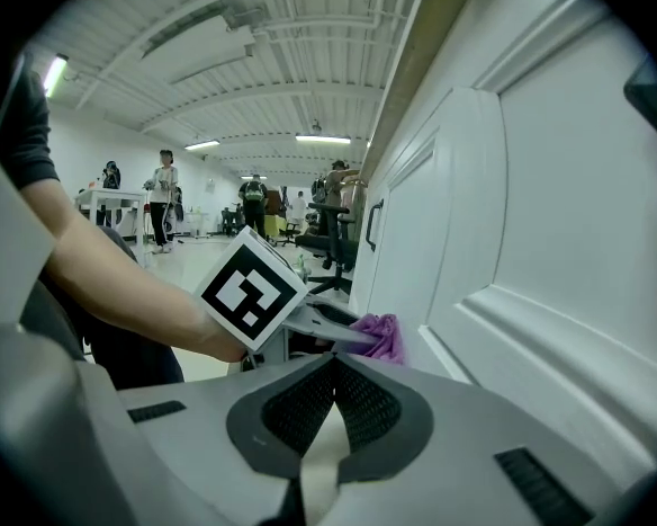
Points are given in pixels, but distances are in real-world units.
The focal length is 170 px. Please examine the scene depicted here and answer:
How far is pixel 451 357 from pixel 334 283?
1199mm

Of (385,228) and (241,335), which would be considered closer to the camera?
(241,335)

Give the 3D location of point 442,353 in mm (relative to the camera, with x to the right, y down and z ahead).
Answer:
(78, 61, 94)

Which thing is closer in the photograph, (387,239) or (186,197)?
(387,239)

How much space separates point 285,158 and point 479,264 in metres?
6.018

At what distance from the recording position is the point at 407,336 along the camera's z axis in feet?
0.538

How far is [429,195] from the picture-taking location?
0.536ft

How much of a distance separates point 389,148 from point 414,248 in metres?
0.319

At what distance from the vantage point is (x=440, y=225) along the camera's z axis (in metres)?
0.132

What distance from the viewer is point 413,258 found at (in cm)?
18.9

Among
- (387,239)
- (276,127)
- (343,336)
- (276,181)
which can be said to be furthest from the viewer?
(276,181)

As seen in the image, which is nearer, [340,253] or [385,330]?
[385,330]

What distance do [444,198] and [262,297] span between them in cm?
16.9

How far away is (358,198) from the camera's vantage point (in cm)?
239.1

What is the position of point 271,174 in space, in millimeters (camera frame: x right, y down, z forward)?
(-2055, -3209, 5646)

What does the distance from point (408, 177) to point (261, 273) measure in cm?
24.8

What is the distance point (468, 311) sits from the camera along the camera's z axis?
8.2 centimetres

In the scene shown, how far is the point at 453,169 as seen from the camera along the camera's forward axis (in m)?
0.112

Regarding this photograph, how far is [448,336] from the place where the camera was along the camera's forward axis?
96mm

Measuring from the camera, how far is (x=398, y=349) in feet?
0.517

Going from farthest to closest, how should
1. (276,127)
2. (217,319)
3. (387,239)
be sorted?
(276,127), (387,239), (217,319)

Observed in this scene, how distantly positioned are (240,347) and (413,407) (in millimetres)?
148

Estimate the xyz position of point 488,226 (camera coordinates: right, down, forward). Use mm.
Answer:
(93, -22, 76)
